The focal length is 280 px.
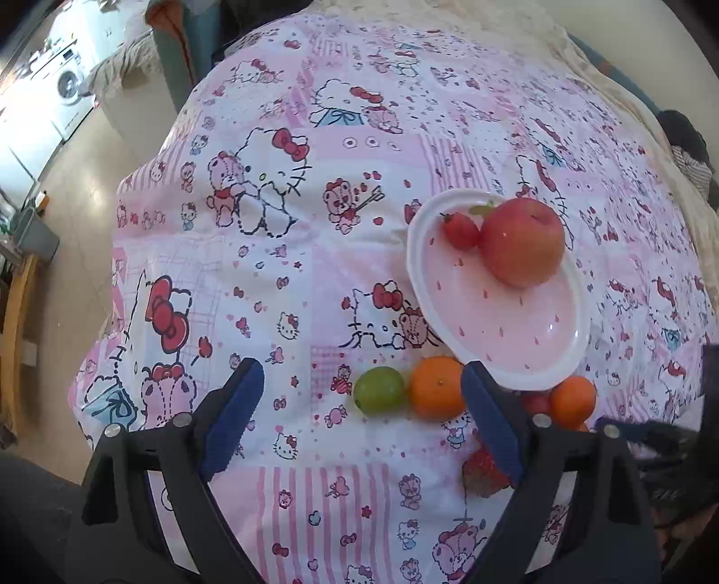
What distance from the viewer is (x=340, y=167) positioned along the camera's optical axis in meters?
0.234

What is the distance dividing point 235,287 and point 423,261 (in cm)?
14.7

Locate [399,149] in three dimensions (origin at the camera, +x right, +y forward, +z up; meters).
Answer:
(0.040, 0.259, 0.143)

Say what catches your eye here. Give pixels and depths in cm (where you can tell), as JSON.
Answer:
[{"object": "washing machine", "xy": [68, 86]}, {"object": "tiled floor", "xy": [77, 180]}, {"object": "wooden chair", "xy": [18, 324]}, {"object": "red apple", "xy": [524, 243], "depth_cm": 18.9}, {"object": "pink Hello Kitty cloth", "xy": [279, 225], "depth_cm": 21.4}, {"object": "strawberry", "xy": [483, 474], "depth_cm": 13.7}]

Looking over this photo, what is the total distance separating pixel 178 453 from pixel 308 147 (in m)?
0.263

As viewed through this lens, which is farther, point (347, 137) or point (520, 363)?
point (347, 137)

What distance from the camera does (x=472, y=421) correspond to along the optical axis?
16.8cm

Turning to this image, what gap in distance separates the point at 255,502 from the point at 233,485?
1.7cm

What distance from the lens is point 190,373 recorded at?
0.494ft

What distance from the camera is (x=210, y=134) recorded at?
0.666ft

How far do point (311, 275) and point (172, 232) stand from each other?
13.4 cm

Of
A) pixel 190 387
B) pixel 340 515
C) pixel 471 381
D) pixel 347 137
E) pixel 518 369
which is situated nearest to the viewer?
pixel 471 381

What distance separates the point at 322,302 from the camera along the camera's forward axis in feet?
0.626

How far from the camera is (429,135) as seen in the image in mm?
283

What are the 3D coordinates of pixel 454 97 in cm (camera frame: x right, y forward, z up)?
(14.7, 34.1, 29.8)

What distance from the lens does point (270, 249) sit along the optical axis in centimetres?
20.2

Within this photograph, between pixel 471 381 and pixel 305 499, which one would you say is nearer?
pixel 471 381

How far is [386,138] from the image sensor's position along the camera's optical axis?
0.863 feet
